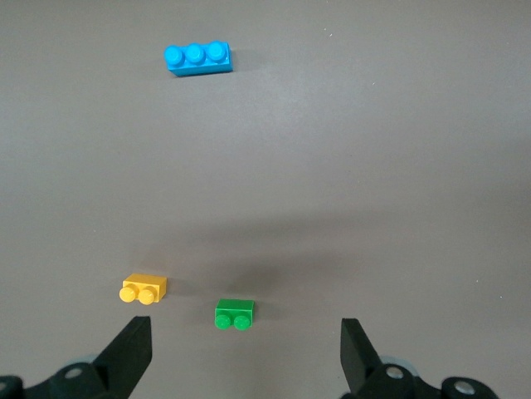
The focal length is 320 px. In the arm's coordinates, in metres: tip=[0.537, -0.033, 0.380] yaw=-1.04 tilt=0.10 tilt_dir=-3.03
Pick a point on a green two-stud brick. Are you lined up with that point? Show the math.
Green two-stud brick: pixel (233, 312)
Going straight down, the gripper lands at: (271, 197)
Offset right in the picture ≈ -0.066 m
Offset up in the picture ≈ -0.186 m
Picture right, in the arm's axes = (cos(yaw), sin(yaw)) = (cos(-1.04), sin(-1.04)) = (0.506, -0.862)
Picture up, in the arm's axes = (-sin(yaw), cos(yaw)) = (0.862, 0.506)
Move = offset right × picture right + offset up × picture up = -0.066 × (0.506, -0.862) + (-0.186) × (0.862, 0.506) = (-0.194, -0.037) m
New position = tip + move = (0.537, -0.033) + (-0.194, -0.037) = (0.343, -0.070) m
Length of the move = √((-0.194)² + (-0.037)²) = 0.197 m
Lined up (within 0.02 m)? 0.197 ≥ 0.02, so no
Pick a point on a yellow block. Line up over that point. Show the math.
Yellow block: pixel (146, 288)
Going straight down, the gripper lands at: (271, 197)
Offset right in the picture ≈ -0.210 m
Offset up in the picture ≈ -0.142 m
Picture right, in the arm's axes = (cos(yaw), sin(yaw)) = (cos(-1.04), sin(-1.04)) = (0.506, -0.862)
Picture up, in the arm's axes = (-sin(yaw), cos(yaw)) = (0.862, 0.506)
Move = offset right × picture right + offset up × picture up = -0.210 × (0.506, -0.862) + (-0.142) × (0.862, 0.506) = (-0.229, 0.109) m
New position = tip + move = (0.537, -0.033) + (-0.229, 0.109) = (0.308, 0.076) m
Length of the move = √((-0.229)² + 0.109²) = 0.254 m
Already lined up (within 0.02 m)? 0.254 ≥ 0.02, so no
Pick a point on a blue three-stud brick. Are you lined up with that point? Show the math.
Blue three-stud brick: pixel (194, 58)
Going straight down, the gripper lands at: (271, 197)
Offset right in the picture ≈ -0.106 m
Offset up in the picture ≈ 0.214 m
Picture right, in the arm's axes = (cos(yaw), sin(yaw)) = (cos(-1.04), sin(-1.04)) = (0.506, -0.862)
Picture up, in the arm's axes = (-sin(yaw), cos(yaw)) = (0.862, 0.506)
Move = offset right × picture right + offset up × picture up = -0.106 × (0.506, -0.862) + 0.214 × (0.862, 0.506) = (0.131, 0.200) m
New position = tip + move = (0.537, -0.033) + (0.131, 0.200) = (0.668, 0.167) m
Length of the move = √(0.131² + 0.200²) = 0.239 m
Lined up (within 0.02 m)? 0.239 ≥ 0.02, so no
